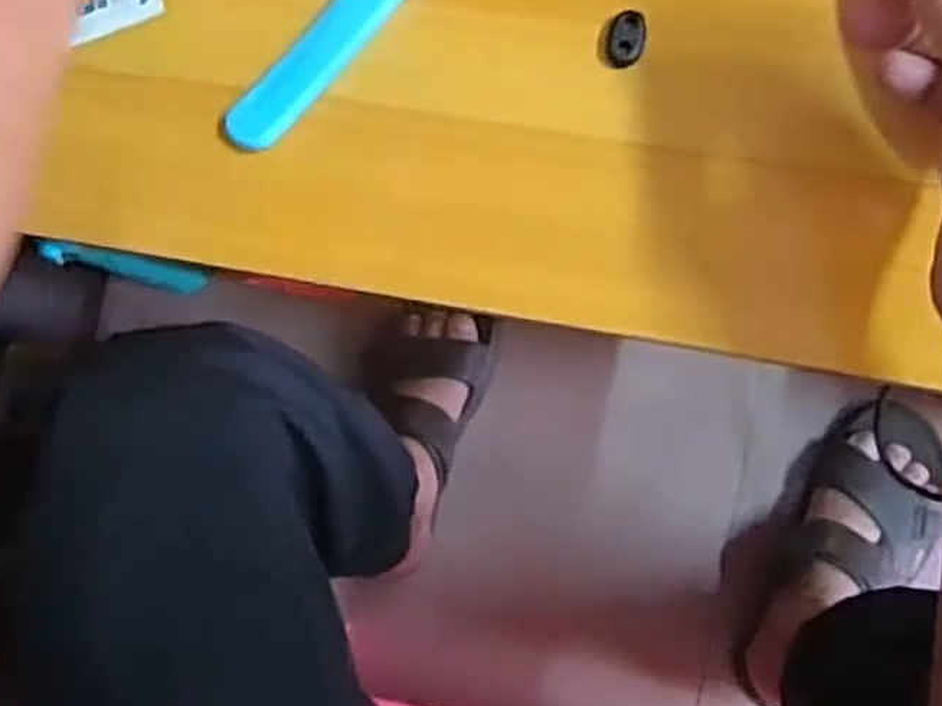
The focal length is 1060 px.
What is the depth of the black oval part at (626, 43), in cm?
41.5
